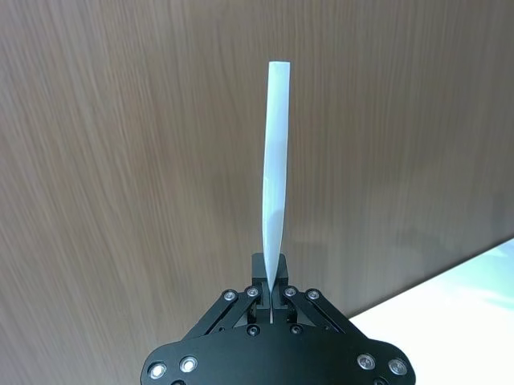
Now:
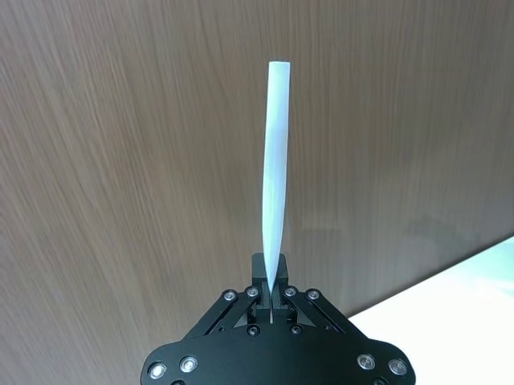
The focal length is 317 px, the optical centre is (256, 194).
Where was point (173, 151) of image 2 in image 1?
[188, 162]
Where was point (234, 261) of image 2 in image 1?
[238, 265]
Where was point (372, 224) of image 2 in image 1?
[364, 234]
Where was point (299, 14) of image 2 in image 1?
[304, 45]
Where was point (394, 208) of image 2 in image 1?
[384, 219]
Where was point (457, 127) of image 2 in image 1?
[441, 147]
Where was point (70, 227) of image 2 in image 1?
[92, 230]
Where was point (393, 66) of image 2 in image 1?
[385, 91]
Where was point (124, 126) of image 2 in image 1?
[146, 139]
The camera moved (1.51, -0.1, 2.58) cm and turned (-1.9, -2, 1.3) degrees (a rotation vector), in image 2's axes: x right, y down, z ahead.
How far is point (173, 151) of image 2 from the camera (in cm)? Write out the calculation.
Match in image 1: (188, 162)
Lens distortion: small
With the camera's turn undone = (188, 162) rotated by (1.9, 2, -1.3) degrees = (198, 153)
Parallax in x = 198 − 173 = 25 px
Pixels from centre = 198 − 256 = -58 px
Depth = (focal length × move right − pixels from centre × move ahead) ÷ parallax = (317 × 1.51 − (-58) × 2.58) ÷ 25 = (478.67 − (-149.64)) ÷ 25 = 628.31 ÷ 25 = 25.1 cm
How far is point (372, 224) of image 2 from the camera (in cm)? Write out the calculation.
Match in image 1: (364, 234)
Lens distortion: small
With the camera's turn undone = (364, 234) rotated by (1.9, 2, -1.3) degrees = (377, 221)
Parallax in x = 377 − 372 = 5 px, too small to triangulate
Estimated depth ≈ 37.5 cm
